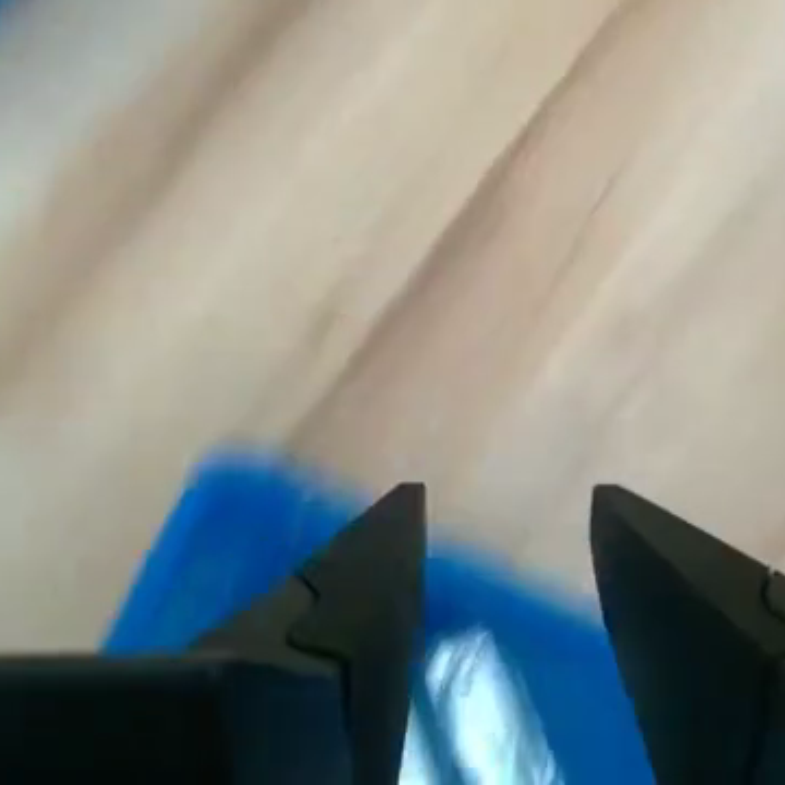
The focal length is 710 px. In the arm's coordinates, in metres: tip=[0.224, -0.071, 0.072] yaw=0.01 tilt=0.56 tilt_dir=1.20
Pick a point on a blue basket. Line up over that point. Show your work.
Blue basket: at (260, 511)
Where the gripper would land: (418, 520)
Offset right in the image ≈ -0.041 m
Offset up in the image ≈ 0.002 m
Image right, in the arm's axes = (cos(yaw), sin(yaw)) = (cos(0.01), sin(0.01)) = (1.000, 0.010)
Image up, in the arm's axes = (-sin(yaw), cos(yaw)) = (-0.010, 1.000)
Move = offset right * image right + offset up * image up = -0.041 * (1.000, 0.010) + 0.002 * (-0.010, 1.000) = (-0.041, 0.002) m
Target = tip + move = (0.224, -0.071) + (-0.041, 0.002) = (0.183, -0.069) m
Distance to move = sqrt((-0.041)^2 + 0.002^2) = 0.041 m
Lined up before the move (within 0.02 m)? 0.041 >= 0.02, so no
